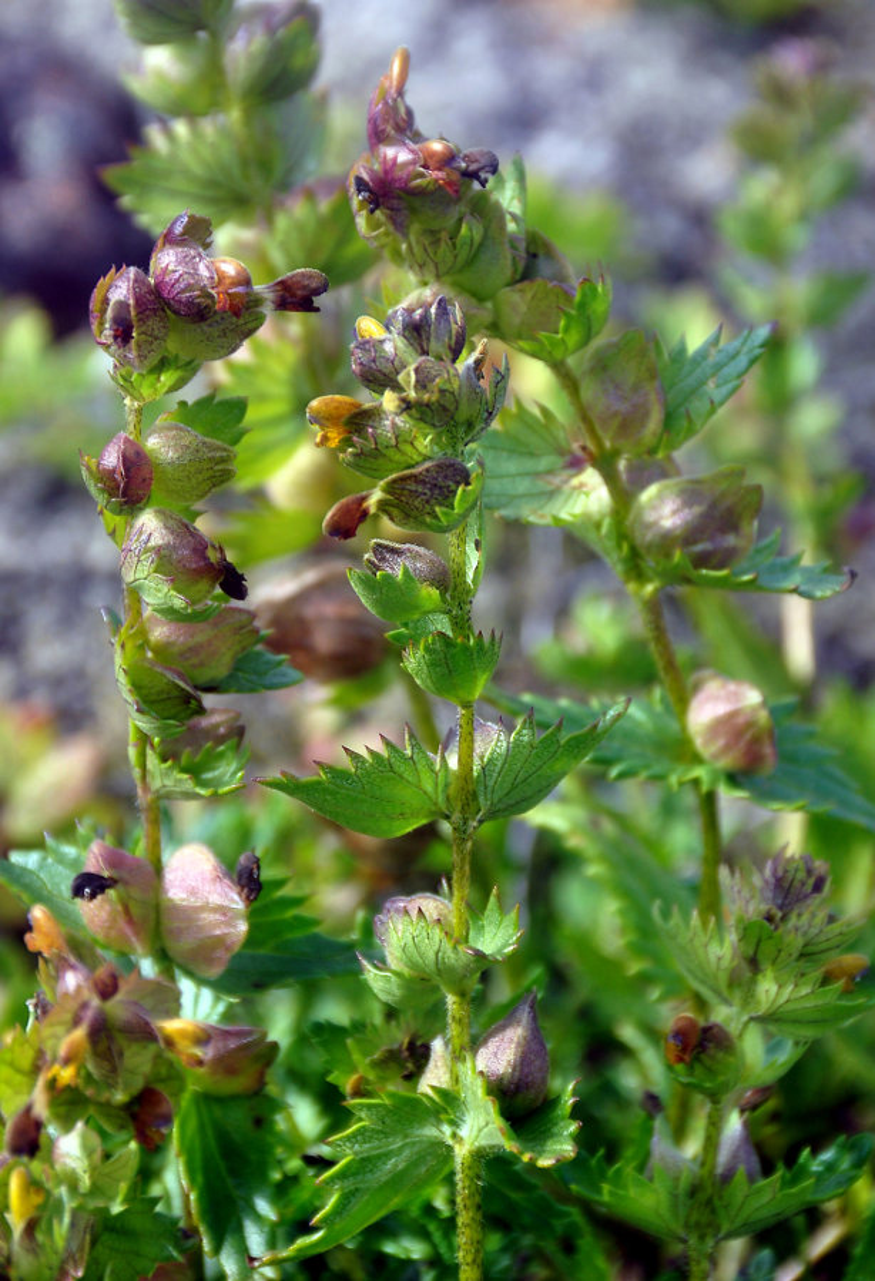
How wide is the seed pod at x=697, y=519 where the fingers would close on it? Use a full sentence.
A gripper closing on the seed pod at x=697, y=519 needs an opening of about 1.0 centimetres.
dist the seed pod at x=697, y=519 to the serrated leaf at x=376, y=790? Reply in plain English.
Straight-line distance, the seed pod at x=697, y=519 to the serrated leaf at x=376, y=790: 4.7 centimetres.
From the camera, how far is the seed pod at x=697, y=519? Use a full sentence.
From the look of it, the seed pod at x=697, y=519 is 20.3 centimetres from the camera.
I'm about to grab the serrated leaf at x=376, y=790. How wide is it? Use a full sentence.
To grasp the serrated leaf at x=376, y=790, the gripper must open about 0.9 centimetres.
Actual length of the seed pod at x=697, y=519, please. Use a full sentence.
The estimate for the length of the seed pod at x=697, y=519 is 1.4 centimetres.
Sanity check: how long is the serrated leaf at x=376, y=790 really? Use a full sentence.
At its longest, the serrated leaf at x=376, y=790 measures roughly 1.7 centimetres.
